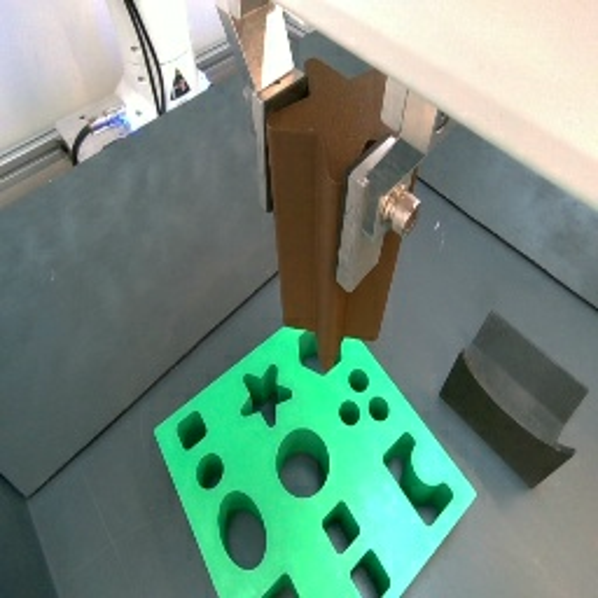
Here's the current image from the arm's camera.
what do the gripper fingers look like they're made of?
Bare metal
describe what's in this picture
A gripper holds a brown star-shaped prism above a green board with variously shaped holes, with a dark curved block lying on the grey surface to the right.
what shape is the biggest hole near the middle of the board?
It's round.
How far from the camera would you say the green block at pixel 316,468 is?
Around 40.0 centimeters.
